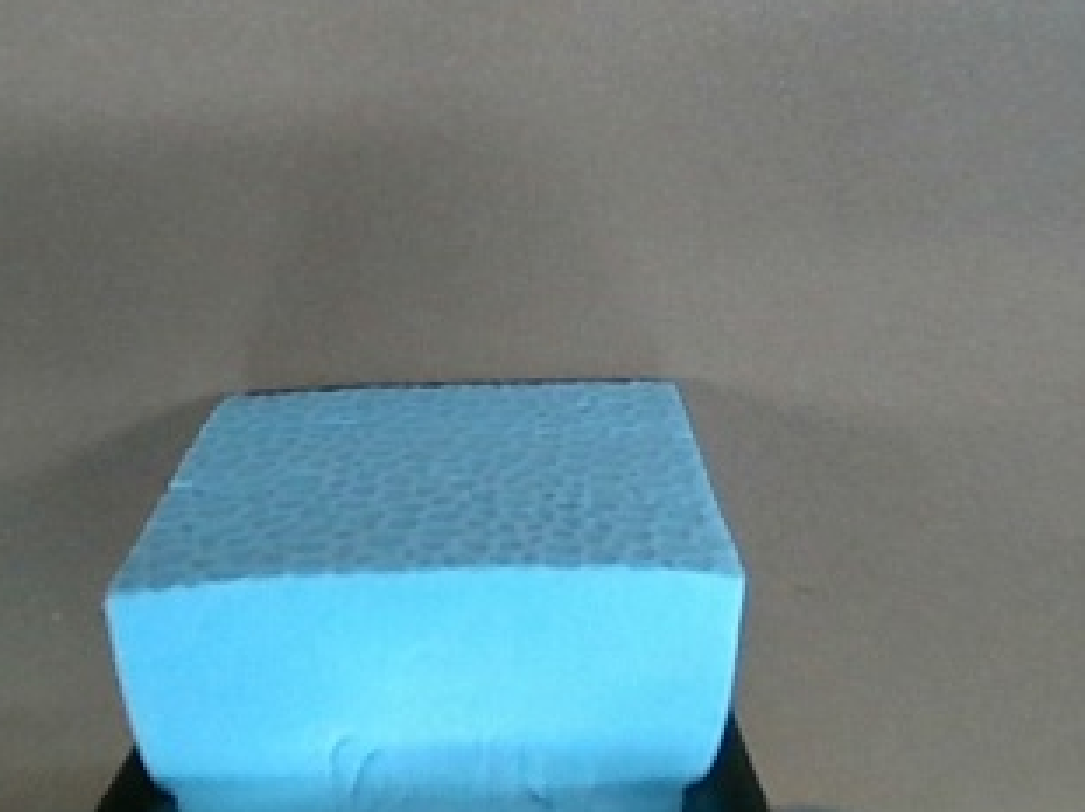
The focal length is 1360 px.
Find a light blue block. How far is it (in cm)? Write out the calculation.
Position in the image: (425, 624)
Endpoints: (137, 737), (721, 725)
Size in the image = √((721 - 137)² + (737 - 725)²) = 584 px
True size ≈ 5.5 cm
Depth = focal length × true size / size in the image = 1360 × 5.5 / 584 = 12.8 cm
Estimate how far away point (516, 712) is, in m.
0.13
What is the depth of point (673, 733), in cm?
12.9
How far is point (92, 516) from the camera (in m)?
0.19
